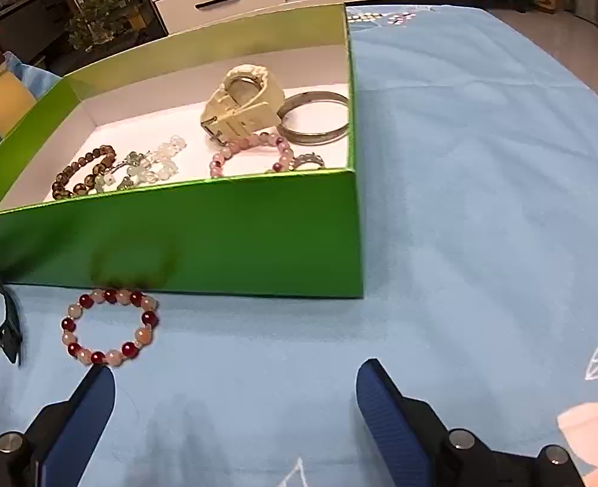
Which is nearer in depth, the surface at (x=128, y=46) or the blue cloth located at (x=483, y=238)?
the blue cloth located at (x=483, y=238)

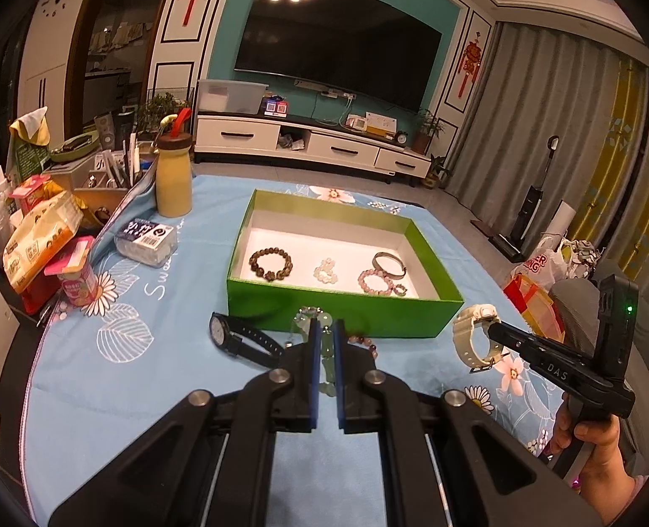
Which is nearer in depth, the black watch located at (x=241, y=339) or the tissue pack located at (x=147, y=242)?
the black watch

